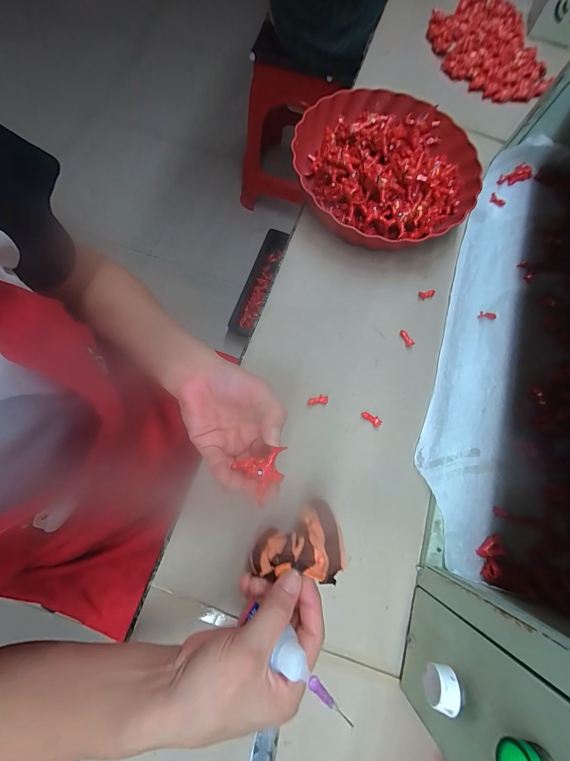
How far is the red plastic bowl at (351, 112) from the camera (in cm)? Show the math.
Opposite edges: (293, 168), (481, 168)
Actual size ~ 24.5 cm
Size in the image = 481 - 293 = 188 px
Focal length ~ 290 px
Distance from the camera = focal length * actual size / size in the image = 290 * 24.5 / 188 = 37.8 cm
